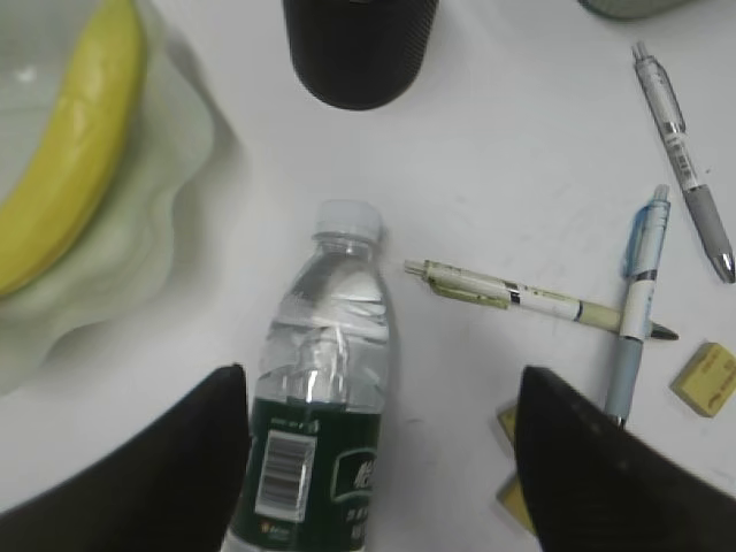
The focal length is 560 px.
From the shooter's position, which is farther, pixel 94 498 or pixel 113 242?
pixel 113 242

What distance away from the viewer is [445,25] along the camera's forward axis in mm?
331

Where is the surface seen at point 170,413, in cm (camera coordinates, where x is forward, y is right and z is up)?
(9.4, -3.3, -2.6)

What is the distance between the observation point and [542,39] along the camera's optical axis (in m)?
0.33

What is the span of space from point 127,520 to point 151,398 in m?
0.24

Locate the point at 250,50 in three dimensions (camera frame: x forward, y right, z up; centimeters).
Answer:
(32.4, -6.7, 11.7)

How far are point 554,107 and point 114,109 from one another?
23.2 centimetres

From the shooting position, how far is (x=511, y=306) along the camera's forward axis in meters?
0.30

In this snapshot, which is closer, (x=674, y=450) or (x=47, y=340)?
(x=47, y=340)

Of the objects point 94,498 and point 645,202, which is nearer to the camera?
point 94,498

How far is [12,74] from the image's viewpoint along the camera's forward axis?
313 millimetres

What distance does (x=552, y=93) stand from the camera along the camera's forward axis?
325 mm

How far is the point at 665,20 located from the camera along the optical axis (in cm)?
33.7

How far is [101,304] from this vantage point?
0.25 metres

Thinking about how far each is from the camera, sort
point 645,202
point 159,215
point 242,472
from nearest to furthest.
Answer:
point 242,472
point 159,215
point 645,202

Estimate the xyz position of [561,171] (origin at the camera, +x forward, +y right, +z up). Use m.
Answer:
(0.315, 0.107, 0.047)

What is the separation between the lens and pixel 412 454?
28.4 centimetres

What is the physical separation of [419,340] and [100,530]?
0.24m

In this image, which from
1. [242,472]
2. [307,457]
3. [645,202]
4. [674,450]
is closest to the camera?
[242,472]

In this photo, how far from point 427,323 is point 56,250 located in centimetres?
18.6

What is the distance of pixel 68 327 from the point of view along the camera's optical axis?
236mm

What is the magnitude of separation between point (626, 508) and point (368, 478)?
0.604ft

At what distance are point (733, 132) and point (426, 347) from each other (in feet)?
0.70
